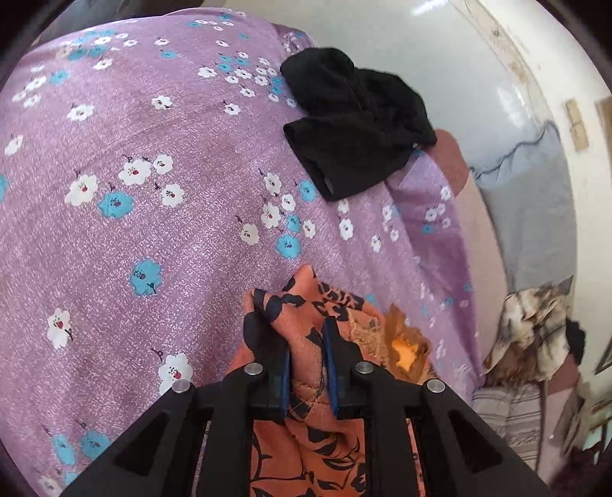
[INFO] purple flowered bedsheet position in the image: 153,229
[INFO] sensor-to-spot at 487,214 distance (centimeters): 44.2
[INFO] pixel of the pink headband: pink headband not visible
